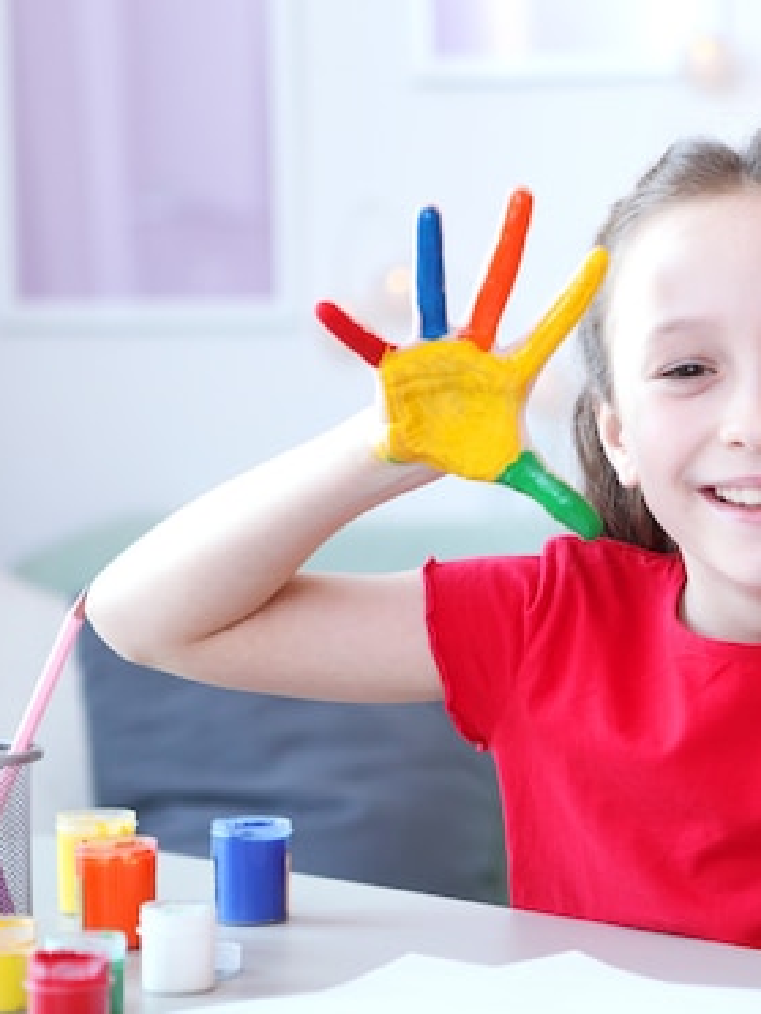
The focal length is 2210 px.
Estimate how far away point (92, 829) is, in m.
1.133
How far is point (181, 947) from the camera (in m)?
0.969
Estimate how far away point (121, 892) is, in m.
1.077
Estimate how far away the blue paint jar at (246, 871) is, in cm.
109.7
